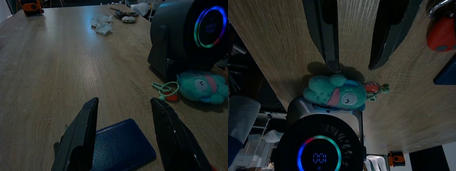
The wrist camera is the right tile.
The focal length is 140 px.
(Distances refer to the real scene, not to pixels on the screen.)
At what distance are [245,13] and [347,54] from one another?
0.124 metres

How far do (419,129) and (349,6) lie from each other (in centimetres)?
49.0

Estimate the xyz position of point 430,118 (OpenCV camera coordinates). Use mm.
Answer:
(255, 90, 399)

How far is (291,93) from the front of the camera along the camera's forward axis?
0.972 ft

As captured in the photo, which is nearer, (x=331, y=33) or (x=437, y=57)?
(x=331, y=33)

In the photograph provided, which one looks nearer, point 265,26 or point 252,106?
point 265,26

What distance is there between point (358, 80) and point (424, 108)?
21.0 centimetres

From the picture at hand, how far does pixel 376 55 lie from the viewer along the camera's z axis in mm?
89

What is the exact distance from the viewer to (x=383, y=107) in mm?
344

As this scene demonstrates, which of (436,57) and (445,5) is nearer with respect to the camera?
(445,5)

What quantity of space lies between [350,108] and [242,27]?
7.11 inches

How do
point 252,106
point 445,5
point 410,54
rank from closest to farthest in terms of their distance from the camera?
point 445,5
point 410,54
point 252,106

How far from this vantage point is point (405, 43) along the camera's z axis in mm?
178

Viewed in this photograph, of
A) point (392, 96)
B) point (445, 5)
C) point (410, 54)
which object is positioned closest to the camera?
point (445, 5)

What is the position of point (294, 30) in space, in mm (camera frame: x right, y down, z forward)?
(-55, -67, 169)

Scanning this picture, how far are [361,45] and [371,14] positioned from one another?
40mm

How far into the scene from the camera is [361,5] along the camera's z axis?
0.141 m

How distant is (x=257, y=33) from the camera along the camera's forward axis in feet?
0.569

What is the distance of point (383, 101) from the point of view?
31.3cm

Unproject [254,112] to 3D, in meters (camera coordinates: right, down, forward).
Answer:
(-0.533, 0.156, 0.873)

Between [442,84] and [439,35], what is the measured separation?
12.8 cm

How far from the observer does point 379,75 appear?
236 mm

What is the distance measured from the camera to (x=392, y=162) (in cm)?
82.0
